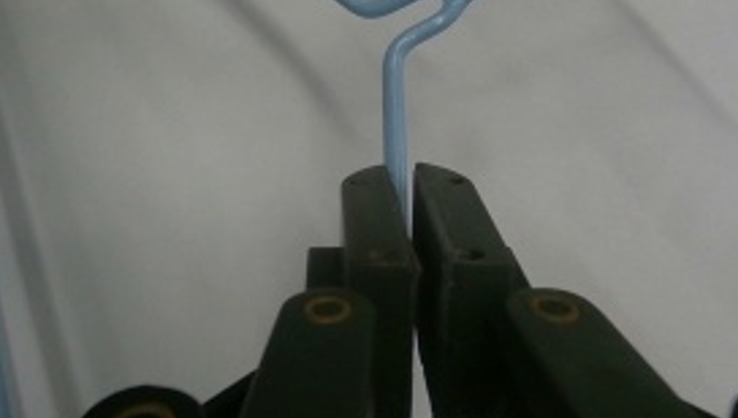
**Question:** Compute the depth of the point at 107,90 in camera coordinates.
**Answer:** I'd estimate 0.150 m.

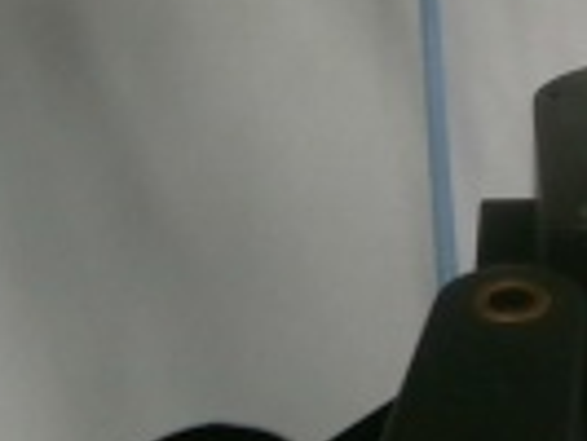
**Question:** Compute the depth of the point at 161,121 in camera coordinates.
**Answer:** I'd estimate 0.258 m.

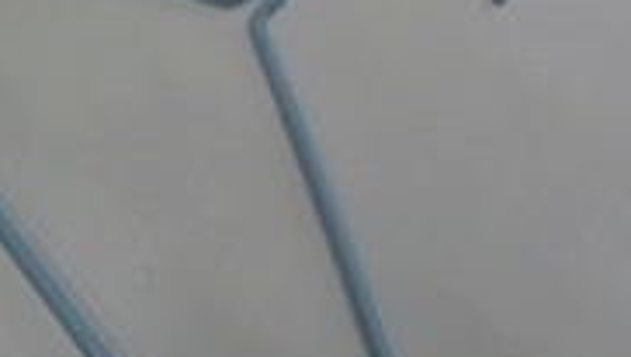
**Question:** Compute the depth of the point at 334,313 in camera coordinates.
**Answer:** I'd estimate 0.204 m.

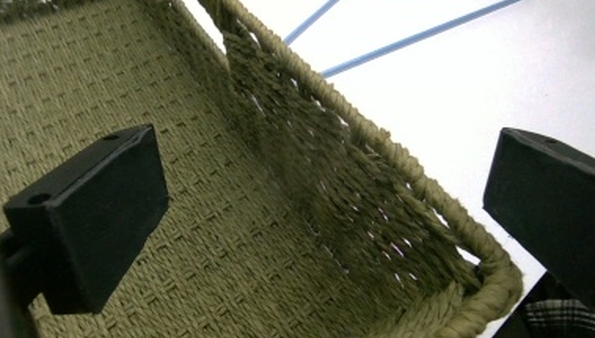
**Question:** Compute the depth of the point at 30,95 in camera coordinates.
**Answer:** I'd estimate 0.254 m.

